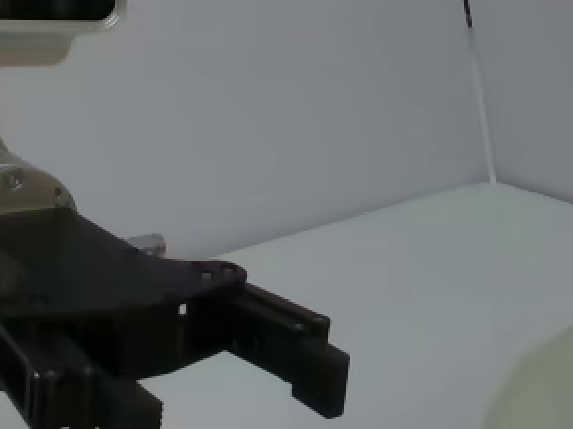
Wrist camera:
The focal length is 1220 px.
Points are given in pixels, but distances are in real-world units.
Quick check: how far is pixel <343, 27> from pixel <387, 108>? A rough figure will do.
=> 0.08m
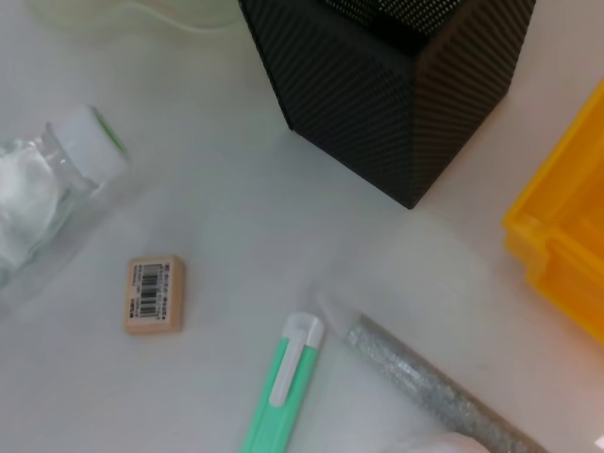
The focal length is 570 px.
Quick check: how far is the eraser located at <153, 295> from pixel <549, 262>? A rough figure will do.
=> 0.15m
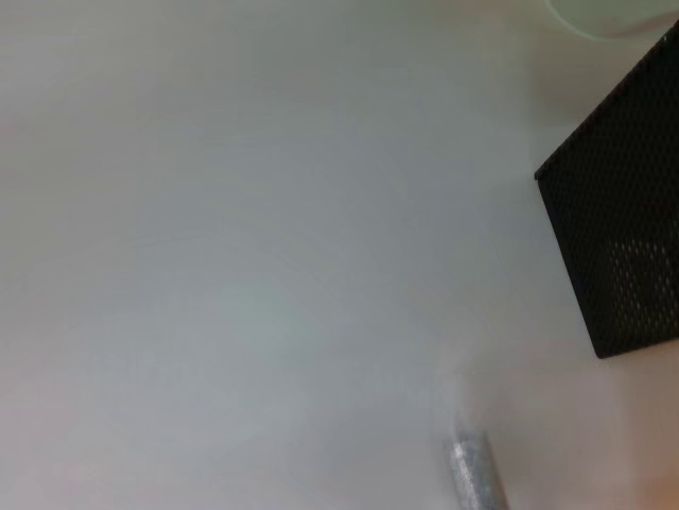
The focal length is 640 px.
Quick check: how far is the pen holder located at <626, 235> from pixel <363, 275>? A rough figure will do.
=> 0.08m
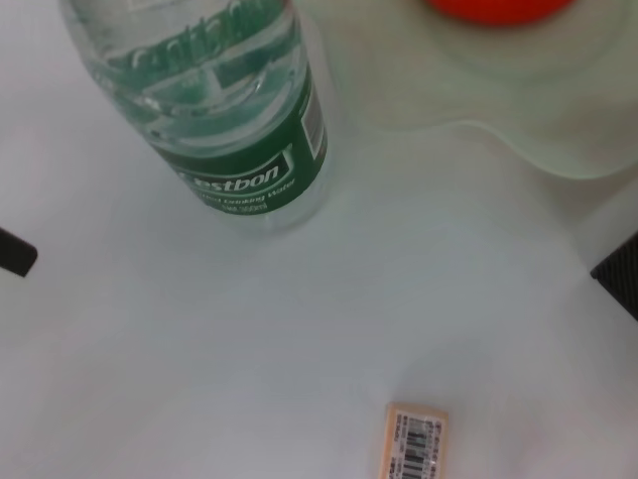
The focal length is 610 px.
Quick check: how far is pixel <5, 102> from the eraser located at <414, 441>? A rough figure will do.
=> 0.24m
